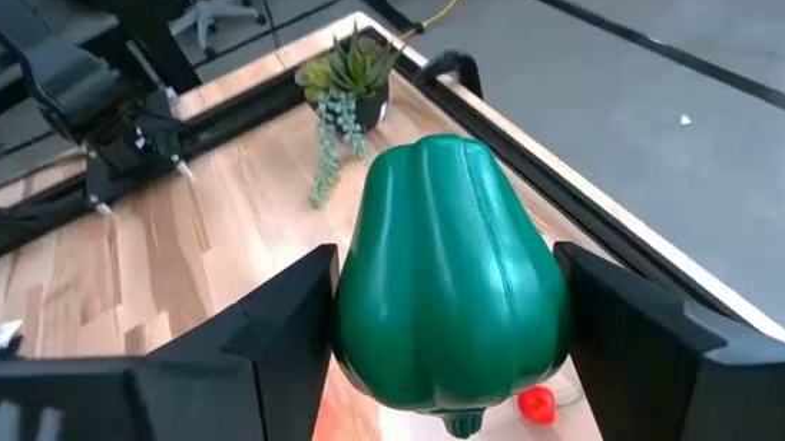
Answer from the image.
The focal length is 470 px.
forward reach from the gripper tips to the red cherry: 14 cm
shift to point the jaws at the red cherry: right 7 cm; down 19 cm
